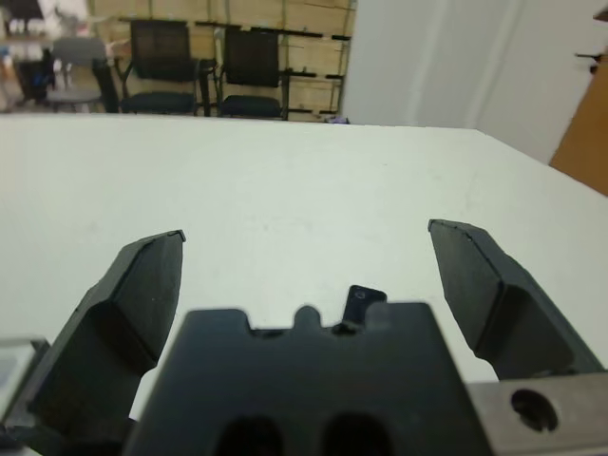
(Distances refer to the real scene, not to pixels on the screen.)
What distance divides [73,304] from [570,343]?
256 mm

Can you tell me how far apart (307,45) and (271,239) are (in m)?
2.550

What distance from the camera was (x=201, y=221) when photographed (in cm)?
28.0

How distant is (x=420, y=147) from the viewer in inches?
20.77

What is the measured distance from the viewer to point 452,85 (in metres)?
2.248

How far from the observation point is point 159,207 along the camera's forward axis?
29.5 centimetres

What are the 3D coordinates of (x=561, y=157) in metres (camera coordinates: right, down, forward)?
(1.479, -0.517, 1.658)

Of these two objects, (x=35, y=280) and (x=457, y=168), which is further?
(x=457, y=168)

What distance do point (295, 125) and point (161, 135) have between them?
250 mm

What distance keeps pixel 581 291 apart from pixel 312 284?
0.237 meters

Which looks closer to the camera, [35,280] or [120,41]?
[35,280]

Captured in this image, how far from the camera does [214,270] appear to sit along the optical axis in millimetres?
228

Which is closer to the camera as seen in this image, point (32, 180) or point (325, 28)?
point (32, 180)

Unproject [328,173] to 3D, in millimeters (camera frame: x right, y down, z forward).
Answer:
(20, -100, 400)

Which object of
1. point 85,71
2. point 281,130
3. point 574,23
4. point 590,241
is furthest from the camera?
point 85,71

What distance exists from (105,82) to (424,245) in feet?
7.579

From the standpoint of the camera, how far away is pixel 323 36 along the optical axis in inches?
88.35

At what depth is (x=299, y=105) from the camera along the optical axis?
98.48 inches

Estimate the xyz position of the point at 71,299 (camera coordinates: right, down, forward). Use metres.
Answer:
(-0.168, 0.039, 0.194)

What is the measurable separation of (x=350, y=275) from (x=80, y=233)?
244 mm

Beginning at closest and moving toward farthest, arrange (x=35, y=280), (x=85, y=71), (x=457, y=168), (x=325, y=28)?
(x=35, y=280)
(x=457, y=168)
(x=85, y=71)
(x=325, y=28)

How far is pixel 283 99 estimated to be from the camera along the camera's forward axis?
232.2 cm

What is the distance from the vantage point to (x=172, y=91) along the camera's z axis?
82.85 inches
